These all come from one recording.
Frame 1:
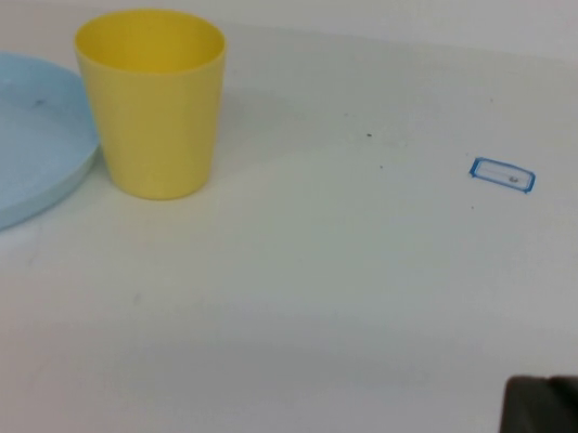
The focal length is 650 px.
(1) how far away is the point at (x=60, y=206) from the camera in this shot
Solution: 36.6 centimeters
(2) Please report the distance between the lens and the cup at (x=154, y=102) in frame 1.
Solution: 32.7 centimeters
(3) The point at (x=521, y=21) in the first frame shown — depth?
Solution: 54.1 centimeters
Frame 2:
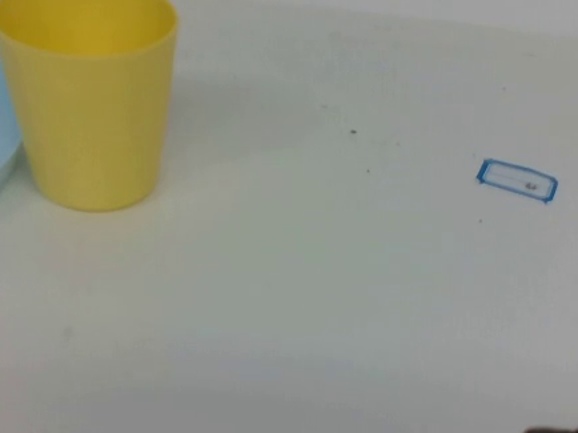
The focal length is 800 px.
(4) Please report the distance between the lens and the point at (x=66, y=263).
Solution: 34.5 centimeters
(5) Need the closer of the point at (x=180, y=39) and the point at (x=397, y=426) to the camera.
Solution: The point at (x=397, y=426)
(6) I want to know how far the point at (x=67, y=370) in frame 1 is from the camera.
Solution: 28.5 centimeters
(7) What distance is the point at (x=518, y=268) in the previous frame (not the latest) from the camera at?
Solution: 35.6 centimeters
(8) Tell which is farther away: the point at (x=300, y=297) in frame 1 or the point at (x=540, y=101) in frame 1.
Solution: The point at (x=540, y=101) in frame 1
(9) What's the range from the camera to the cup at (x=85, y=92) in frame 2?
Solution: 32.5 centimeters
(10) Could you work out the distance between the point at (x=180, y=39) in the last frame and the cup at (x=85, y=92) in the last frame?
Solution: 19.7 centimeters
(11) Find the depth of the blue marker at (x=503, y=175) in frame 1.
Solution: 42.0 centimeters
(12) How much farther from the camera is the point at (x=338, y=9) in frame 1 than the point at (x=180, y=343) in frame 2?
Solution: 23.3 centimeters
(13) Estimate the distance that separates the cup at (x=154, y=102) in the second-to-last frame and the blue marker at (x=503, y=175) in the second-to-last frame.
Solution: 22.5 centimeters
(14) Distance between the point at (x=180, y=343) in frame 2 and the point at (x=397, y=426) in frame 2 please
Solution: 9.0 centimeters
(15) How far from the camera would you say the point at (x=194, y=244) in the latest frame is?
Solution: 36.3 centimeters
